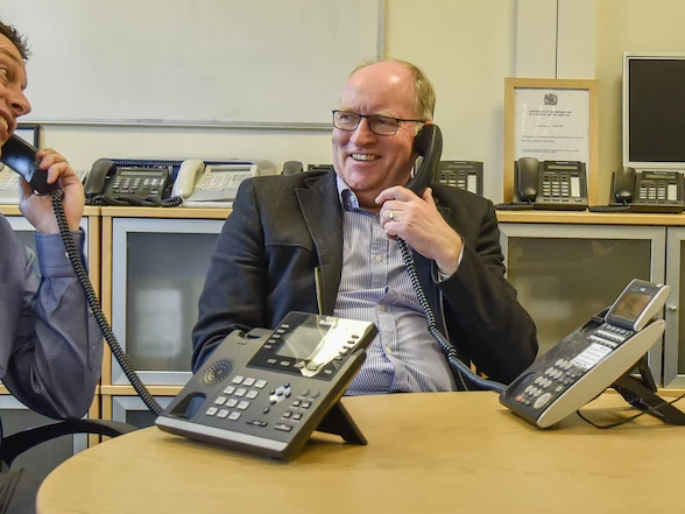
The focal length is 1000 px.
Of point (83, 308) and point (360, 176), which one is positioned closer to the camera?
point (83, 308)

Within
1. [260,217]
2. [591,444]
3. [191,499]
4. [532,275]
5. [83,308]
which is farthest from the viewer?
[532,275]

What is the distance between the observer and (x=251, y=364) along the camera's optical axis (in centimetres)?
141

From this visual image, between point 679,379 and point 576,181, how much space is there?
73cm

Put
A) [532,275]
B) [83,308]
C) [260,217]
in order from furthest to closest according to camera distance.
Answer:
[532,275] → [260,217] → [83,308]

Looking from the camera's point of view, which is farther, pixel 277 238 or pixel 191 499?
pixel 277 238

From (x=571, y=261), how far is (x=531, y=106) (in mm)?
616

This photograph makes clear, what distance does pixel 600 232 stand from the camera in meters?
3.13

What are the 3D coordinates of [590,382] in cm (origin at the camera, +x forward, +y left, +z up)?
(144, -36, -18)

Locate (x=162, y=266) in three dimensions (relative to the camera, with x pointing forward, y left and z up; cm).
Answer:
(333, 57, -3)

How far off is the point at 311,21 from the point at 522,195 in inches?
39.7

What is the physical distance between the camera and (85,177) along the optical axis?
11.5 ft

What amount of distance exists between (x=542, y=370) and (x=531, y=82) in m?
2.11

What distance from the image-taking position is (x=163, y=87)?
3.67m

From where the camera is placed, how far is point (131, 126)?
145 inches

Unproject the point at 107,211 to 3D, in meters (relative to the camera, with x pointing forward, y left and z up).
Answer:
(3.20, 0.72, 0.14)

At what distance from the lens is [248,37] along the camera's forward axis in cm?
365

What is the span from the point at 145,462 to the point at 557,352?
26.1 inches

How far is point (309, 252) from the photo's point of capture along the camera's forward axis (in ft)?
6.88

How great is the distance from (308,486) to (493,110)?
2666mm

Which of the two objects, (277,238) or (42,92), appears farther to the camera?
(42,92)

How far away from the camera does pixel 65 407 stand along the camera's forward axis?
183 centimetres

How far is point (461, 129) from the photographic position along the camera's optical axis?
3.66 metres
